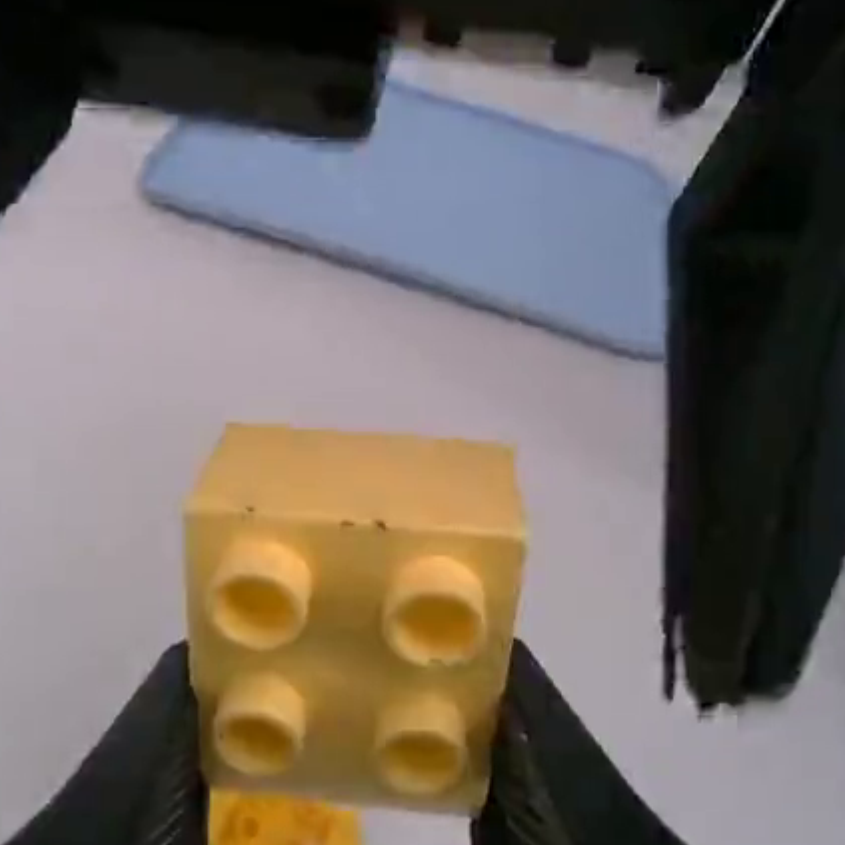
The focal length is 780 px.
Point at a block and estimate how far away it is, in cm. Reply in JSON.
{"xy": [356, 606], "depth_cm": 7.7}
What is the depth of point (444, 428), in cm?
43.0
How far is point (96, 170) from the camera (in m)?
0.54
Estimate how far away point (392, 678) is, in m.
0.08
